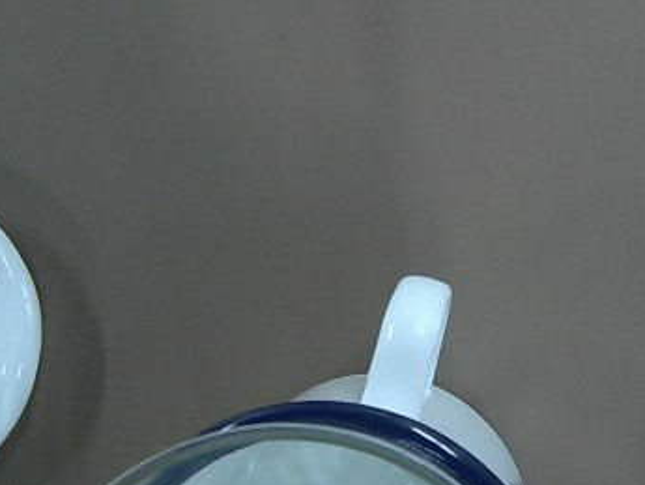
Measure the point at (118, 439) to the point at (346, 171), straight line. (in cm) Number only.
11.4
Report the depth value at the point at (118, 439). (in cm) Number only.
29.2
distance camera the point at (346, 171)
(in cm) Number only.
27.8
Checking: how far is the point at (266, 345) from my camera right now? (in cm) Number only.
28.3
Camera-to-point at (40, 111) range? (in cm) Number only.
29.8
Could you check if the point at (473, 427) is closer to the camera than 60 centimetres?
yes
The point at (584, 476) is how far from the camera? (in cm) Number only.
26.3
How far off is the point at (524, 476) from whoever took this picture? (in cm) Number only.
26.7
